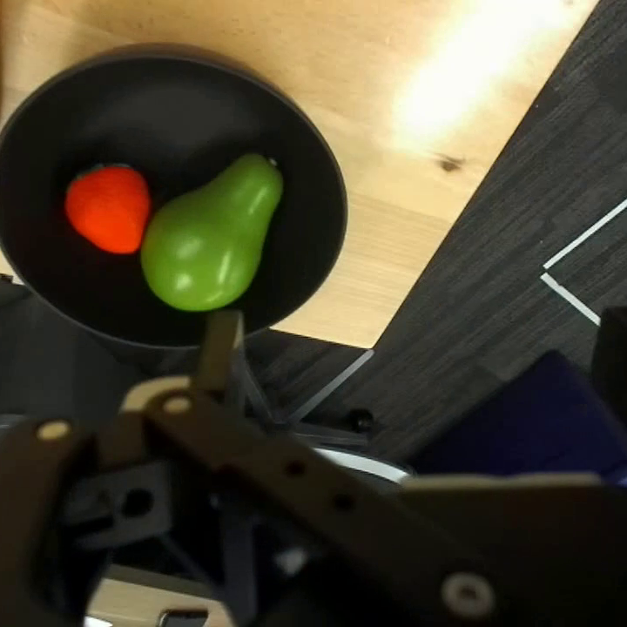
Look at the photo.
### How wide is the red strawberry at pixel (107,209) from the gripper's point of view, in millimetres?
About 48 millimetres

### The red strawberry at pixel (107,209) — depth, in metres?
About 0.36 metres

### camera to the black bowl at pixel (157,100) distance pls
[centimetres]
About 35 centimetres

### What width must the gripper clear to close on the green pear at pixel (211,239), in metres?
About 0.06 metres

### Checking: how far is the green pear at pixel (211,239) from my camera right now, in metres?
About 0.36 metres

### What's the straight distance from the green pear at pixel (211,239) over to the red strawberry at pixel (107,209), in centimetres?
About 6 centimetres

